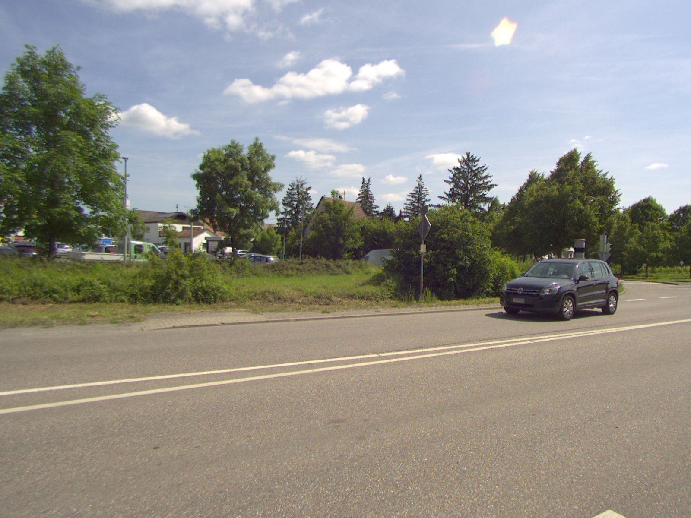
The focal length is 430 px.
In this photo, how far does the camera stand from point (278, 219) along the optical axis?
238ft

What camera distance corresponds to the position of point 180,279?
14446mm

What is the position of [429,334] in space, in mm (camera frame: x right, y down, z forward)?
(1637, 1404, 8217)

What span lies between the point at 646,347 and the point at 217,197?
21.7 metres

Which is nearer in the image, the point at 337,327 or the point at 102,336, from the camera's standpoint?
the point at 102,336

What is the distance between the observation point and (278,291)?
1659cm

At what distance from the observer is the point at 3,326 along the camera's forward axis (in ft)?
27.7

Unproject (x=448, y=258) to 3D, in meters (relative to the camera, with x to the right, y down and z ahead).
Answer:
(4.79, 0.00, 19.77)

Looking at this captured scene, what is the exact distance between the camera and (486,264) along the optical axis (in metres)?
20.3

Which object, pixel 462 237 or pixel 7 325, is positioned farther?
pixel 462 237

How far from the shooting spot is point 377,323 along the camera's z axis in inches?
382

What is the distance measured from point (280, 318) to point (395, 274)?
11.5 metres

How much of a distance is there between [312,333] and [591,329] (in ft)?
20.1

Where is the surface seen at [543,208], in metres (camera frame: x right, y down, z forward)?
(15.00, -3.66, 31.88)

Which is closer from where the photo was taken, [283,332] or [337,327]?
[283,332]

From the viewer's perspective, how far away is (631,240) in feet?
229

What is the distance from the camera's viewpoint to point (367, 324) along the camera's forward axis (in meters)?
9.35

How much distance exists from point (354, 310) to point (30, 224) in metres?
14.0

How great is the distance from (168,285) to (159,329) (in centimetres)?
622

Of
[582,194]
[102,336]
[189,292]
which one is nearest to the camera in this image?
[102,336]

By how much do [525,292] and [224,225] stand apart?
1887 cm

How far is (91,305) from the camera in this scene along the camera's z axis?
1241 centimetres

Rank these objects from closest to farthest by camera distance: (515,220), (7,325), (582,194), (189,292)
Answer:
(7,325), (189,292), (582,194), (515,220)
